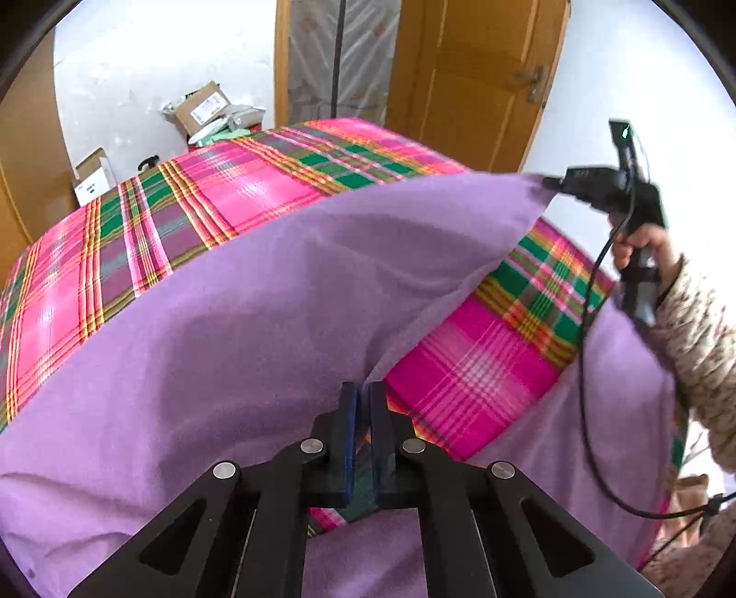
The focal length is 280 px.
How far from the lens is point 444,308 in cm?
18.4

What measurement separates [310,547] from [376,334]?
0.399 ft

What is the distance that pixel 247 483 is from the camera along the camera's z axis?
2.55 inches

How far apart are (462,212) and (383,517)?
24.3 centimetres

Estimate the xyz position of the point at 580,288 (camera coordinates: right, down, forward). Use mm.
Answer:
(222, -28, 232)

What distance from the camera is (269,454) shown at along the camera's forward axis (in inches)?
4.80

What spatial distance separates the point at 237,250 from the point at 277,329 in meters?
0.079

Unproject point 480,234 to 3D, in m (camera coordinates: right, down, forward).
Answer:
(0.098, -0.070, 0.224)

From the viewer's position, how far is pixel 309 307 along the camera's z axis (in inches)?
6.67

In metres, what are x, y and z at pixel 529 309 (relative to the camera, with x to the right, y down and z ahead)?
(0.133, -0.005, 0.204)

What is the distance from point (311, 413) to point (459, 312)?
4.82 inches

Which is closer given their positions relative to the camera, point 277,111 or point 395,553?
point 395,553

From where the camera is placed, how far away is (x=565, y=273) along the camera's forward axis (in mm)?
243

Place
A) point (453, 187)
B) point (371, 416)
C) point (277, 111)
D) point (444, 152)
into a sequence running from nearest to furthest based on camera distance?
point (371, 416)
point (453, 187)
point (277, 111)
point (444, 152)

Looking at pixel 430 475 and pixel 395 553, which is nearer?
pixel 430 475

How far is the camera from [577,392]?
0.152 m

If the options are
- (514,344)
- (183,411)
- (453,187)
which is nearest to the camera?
(183,411)

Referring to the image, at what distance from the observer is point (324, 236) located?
205mm

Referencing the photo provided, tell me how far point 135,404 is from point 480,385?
212mm

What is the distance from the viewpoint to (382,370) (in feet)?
0.489

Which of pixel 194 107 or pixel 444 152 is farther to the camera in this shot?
pixel 444 152

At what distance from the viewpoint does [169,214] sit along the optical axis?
0.795 ft

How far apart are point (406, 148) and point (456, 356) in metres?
0.364
